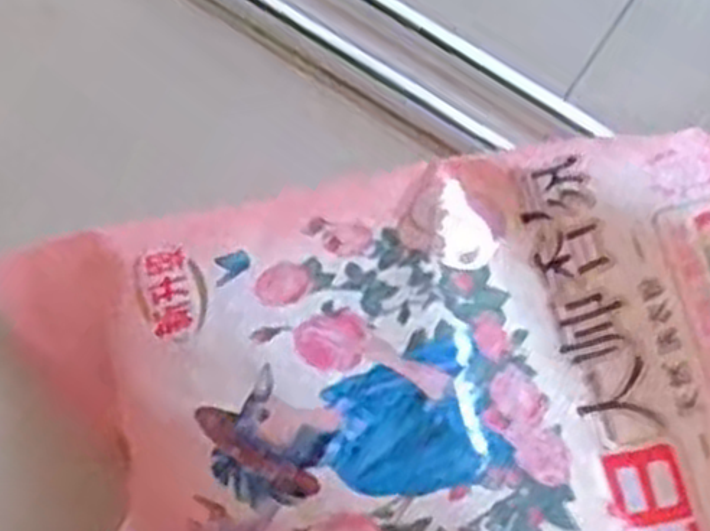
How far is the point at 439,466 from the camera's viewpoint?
1.560 feet

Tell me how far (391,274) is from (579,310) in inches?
3.73

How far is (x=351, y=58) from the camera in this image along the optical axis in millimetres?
774

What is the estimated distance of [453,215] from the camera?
1.873ft

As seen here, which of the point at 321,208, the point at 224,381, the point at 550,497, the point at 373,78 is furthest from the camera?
the point at 373,78

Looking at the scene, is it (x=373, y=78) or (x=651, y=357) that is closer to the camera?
(x=651, y=357)

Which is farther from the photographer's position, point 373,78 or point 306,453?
point 373,78

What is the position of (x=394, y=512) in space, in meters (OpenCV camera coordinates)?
(0.017, 0.107, 0.464)

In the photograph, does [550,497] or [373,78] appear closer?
[550,497]

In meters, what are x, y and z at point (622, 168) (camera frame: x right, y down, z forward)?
(0.136, -0.049, 0.562)

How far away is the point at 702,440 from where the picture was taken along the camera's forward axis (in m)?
0.492

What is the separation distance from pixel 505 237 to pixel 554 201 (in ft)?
0.101

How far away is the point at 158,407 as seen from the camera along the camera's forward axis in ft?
1.760

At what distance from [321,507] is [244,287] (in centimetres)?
13.1

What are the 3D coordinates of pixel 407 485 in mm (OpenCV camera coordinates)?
(23, 96, 471)

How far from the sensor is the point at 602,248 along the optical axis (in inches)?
21.45

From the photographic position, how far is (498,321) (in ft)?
1.774

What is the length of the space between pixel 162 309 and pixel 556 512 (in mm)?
223

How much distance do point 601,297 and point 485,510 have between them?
0.135 meters

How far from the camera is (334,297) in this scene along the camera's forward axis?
548 millimetres

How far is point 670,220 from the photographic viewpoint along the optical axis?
531 mm

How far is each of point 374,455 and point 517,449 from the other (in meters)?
0.065

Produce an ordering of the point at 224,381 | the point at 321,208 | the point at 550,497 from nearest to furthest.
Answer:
the point at 550,497 < the point at 224,381 < the point at 321,208
